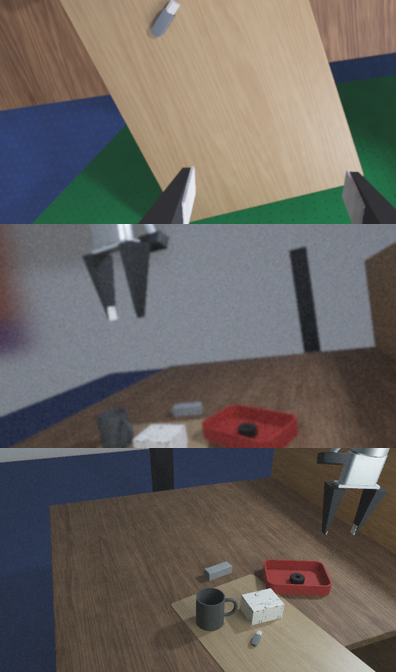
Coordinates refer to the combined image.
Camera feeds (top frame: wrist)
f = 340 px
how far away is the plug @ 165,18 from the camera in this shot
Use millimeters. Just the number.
428
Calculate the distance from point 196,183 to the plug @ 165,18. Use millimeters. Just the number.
260
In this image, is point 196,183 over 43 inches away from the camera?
No.
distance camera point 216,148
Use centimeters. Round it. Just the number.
51
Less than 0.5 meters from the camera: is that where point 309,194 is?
No.
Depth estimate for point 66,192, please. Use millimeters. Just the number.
959
